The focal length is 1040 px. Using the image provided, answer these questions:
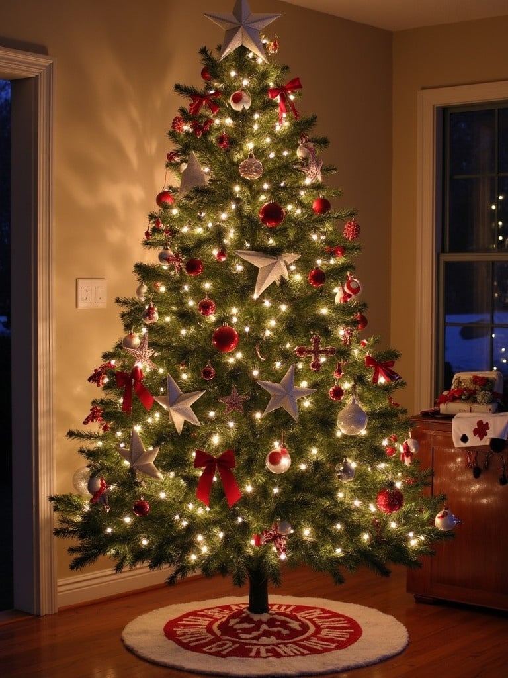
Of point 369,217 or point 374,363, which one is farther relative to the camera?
point 369,217

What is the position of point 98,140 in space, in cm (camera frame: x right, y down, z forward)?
(-66, -84, 439)

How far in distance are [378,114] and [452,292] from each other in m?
1.08

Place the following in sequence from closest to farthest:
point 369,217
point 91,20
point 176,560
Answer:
point 176,560
point 91,20
point 369,217

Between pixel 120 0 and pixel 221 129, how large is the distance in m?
1.06

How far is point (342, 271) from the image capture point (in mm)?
3723

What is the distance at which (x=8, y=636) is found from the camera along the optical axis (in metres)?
3.92

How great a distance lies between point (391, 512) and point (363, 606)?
708mm

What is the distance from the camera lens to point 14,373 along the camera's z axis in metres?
4.25

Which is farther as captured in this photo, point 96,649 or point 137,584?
point 137,584

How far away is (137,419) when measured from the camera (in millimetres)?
3752

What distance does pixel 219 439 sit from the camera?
362 centimetres

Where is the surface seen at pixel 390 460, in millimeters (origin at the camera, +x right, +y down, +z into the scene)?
(497, 442, 3783)

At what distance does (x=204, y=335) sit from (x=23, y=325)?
3.08ft

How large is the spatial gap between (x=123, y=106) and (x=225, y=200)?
1.06m

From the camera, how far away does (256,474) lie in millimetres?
3547

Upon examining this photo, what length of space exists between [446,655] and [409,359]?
2.35m

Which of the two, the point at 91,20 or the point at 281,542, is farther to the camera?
the point at 91,20

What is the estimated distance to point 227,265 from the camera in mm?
3689

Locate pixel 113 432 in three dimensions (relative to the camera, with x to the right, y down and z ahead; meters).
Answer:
(-0.52, 0.35, 3.86)

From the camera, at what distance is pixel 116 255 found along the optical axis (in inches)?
177

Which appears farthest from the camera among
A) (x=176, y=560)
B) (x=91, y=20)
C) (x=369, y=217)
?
(x=369, y=217)

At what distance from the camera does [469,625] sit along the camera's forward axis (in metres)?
4.06
